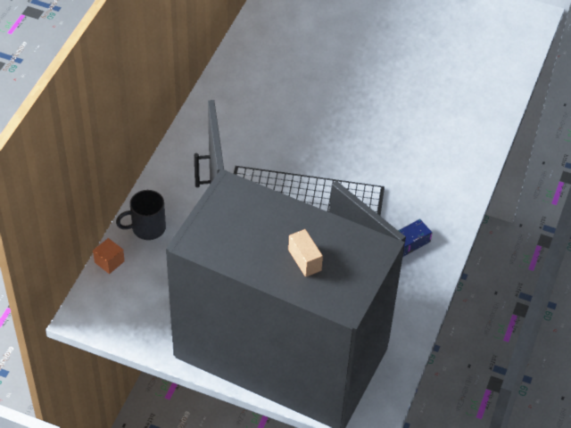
Q1. Now determine: the box @ [305, 252] or the block @ [108, 256], which is farther from the camera?
A1. the block

Q2. Let me know the depth of the mug @ [145, 215].
A2. roughly 3.13 m

Q3. At what distance from the camera does the spot at pixel [359, 185] appear?
A3. roughly 3.19 m

Q4. which is nearer, the spot at pixel [385, 333] or the spot at pixel [511, 349]
A4. the spot at pixel [385, 333]

